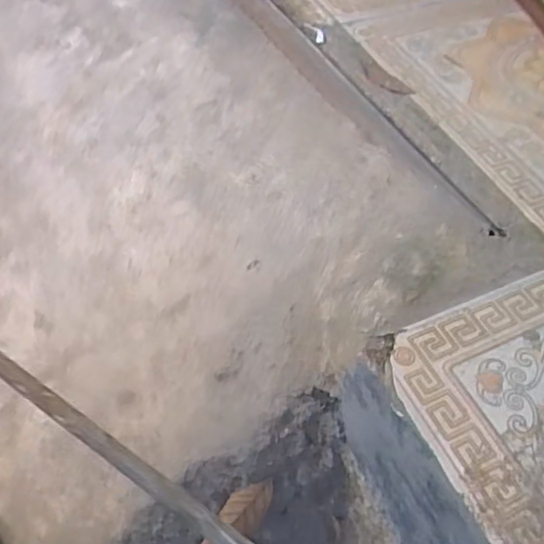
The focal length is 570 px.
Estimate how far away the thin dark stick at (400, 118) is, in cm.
59.8
